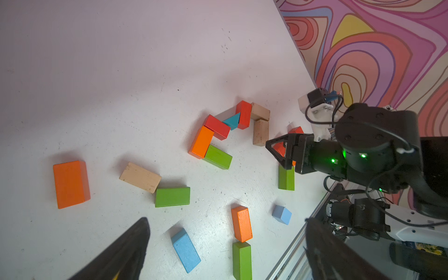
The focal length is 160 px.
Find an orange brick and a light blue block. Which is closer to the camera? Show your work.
Orange brick: at (70, 172), depth ≈ 23.0 cm
Light blue block: at (181, 240), depth ≈ 27.7 cm
Depths: 23.0 < 27.7
Closer to the camera: orange brick
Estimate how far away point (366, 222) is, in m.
0.383
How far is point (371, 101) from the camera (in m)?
0.537
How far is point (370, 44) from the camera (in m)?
0.480
